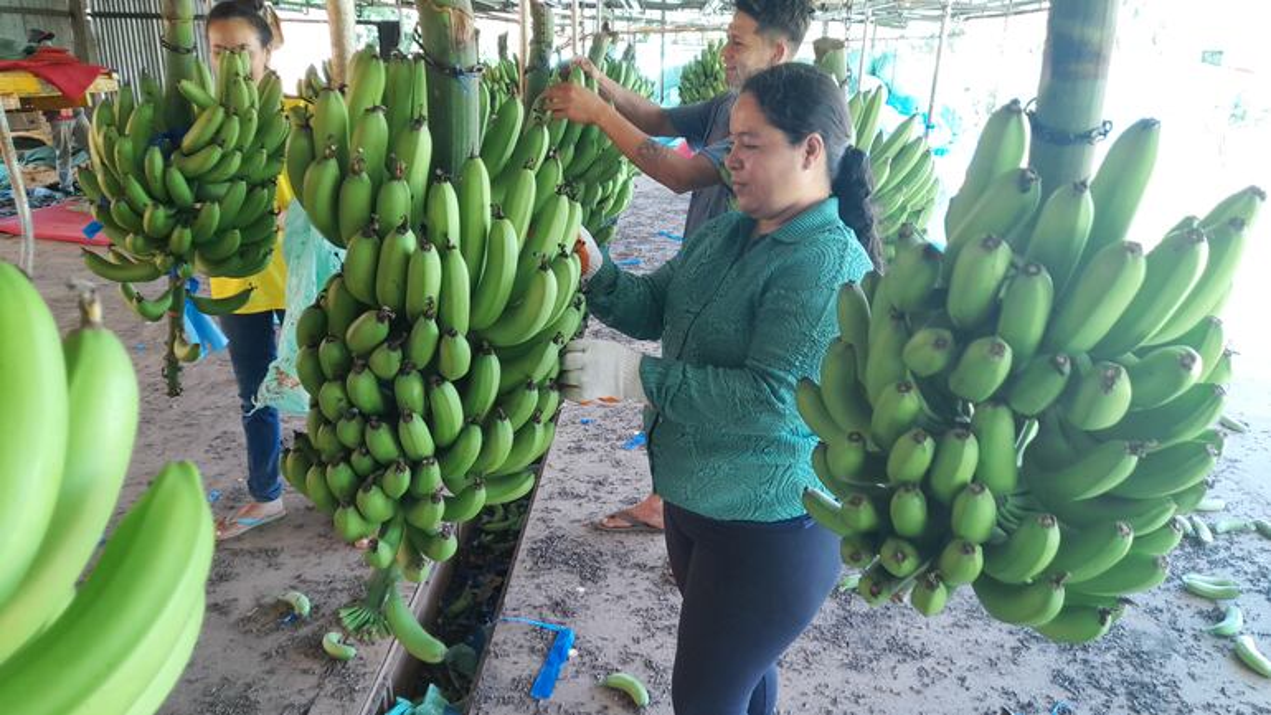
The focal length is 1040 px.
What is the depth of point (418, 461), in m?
1.516
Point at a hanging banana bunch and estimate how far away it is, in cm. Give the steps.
Location: (1030, 395)
Endpoints: (921, 608), (1154, 123)
Span in the image = √((1154 - 921)² + (608 - 123)²) = 538 px
True span ≈ 67.9 cm
Depth = focal length × true span / span in the image = 1040 × 67.9 / 538 = 131.3 cm
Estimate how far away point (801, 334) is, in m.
1.656
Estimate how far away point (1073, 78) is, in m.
1.149
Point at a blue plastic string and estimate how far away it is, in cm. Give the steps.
Location: (552, 658)
Endpoints: (548, 623), (550, 697)
Span in the image = √((550 - 548)² + (697 - 623)²) = 74 px
True span ≈ 18.5 cm
Depth = focal length × true span / span in the image = 1040 × 18.5 / 74 = 260.0 cm
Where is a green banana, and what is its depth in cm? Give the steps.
Location: (1121, 184)
Endpoints: (1090, 258), (1148, 119)
Span in the image = √((1148 - 1090)² + (258 - 119)²) = 151 px
True span ≈ 18.3 cm
Depth = focal length × true span / span in the image = 1040 × 18.3 / 151 = 126.0 cm
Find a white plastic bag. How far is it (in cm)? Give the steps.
Location: (299, 298)
Endpoints: (279, 411), (299, 202)
Span in the image = √((299 - 279)² + (411 - 202)²) = 210 px
True span ≈ 45.4 cm
Depth = focal length × true span / span in the image = 1040 × 45.4 / 210 = 224.8 cm
